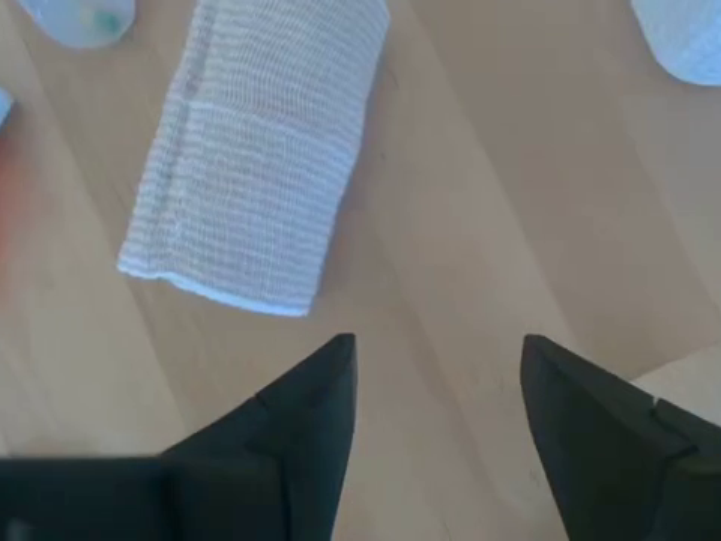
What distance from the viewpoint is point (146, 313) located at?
18.6 cm

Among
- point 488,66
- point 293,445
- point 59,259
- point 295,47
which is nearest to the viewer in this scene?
point 293,445

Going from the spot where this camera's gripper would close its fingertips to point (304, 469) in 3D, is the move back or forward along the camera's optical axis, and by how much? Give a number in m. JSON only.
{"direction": "back", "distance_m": 0.046}

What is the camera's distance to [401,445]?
0.549 ft

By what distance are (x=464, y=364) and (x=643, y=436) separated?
10.6cm

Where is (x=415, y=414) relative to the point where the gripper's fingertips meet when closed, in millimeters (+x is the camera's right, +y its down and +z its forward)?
(0, 31, 59)

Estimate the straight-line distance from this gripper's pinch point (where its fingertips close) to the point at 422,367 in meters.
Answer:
0.061

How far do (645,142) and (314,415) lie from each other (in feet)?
0.498

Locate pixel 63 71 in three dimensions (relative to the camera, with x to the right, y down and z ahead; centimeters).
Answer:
(-11.4, -7.7, 19.7)

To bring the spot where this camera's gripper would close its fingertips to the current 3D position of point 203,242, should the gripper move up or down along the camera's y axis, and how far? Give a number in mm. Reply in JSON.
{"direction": "up", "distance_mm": 27}

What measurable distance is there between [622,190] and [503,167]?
4.1 cm

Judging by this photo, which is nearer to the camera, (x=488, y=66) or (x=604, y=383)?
(x=604, y=383)

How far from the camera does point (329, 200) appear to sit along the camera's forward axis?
0.532 ft

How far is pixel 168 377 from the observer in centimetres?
18.3

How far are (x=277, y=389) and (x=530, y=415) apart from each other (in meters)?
0.052

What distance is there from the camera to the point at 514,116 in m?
0.166

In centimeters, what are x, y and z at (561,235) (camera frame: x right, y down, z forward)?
(6.9, -1.2, 16.2)

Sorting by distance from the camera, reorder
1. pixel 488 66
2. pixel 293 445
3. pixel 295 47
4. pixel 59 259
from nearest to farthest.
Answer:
pixel 293 445 → pixel 295 47 → pixel 488 66 → pixel 59 259

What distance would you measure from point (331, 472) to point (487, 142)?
0.128 meters

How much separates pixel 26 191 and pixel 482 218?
0.174 m

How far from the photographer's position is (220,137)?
14.7cm

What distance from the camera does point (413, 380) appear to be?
6.61 inches

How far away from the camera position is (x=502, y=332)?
163mm

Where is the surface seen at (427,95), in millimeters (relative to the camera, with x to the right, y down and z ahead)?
(24, -62, 172)

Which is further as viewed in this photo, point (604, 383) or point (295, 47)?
point (295, 47)

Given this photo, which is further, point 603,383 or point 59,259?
point 59,259

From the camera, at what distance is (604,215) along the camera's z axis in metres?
0.159
